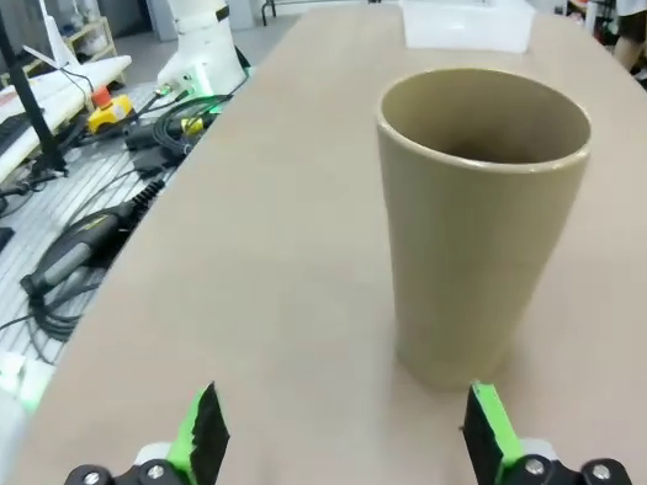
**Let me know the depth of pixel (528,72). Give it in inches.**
21.9 in.

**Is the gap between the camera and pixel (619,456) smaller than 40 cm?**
Yes.

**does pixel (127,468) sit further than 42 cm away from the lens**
No.

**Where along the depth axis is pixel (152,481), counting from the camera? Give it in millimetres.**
84 mm.

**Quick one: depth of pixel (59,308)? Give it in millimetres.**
518 mm.

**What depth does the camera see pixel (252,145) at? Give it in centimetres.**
46.5 cm.

